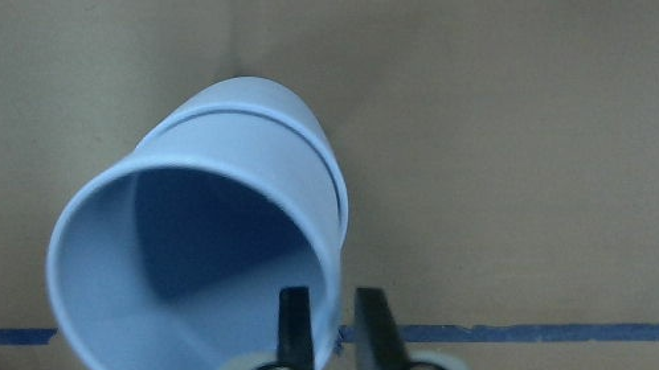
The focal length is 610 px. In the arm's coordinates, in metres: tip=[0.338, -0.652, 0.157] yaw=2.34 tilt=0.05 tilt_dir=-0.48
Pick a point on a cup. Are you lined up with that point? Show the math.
Cup: at (175, 250)
Going straight down, the gripper lands at: (332, 330)
Gap right in the image ~ -0.055 m
Gap up in the image ~ 0.002 m
Image right, in the arm's axes = (cos(yaw), sin(yaw)) = (cos(2.34), sin(2.34)) = (-0.696, 0.718)
Image up, in the arm's axes = (-sin(yaw), cos(yaw)) = (-0.718, -0.696)
Move = gap right * image right + gap up * image up = -0.055 * (-0.696, 0.718) + 0.002 * (-0.718, -0.696) = (0.037, -0.041) m
New position = tip + move = (0.338, -0.652) + (0.037, -0.041) = (0.375, -0.693) m
Distance to move = sqrt(0.037**2 + (-0.041)**2) = 0.055 m
Lined up (within 0.02 m)? 0.055 >= 0.02, so no
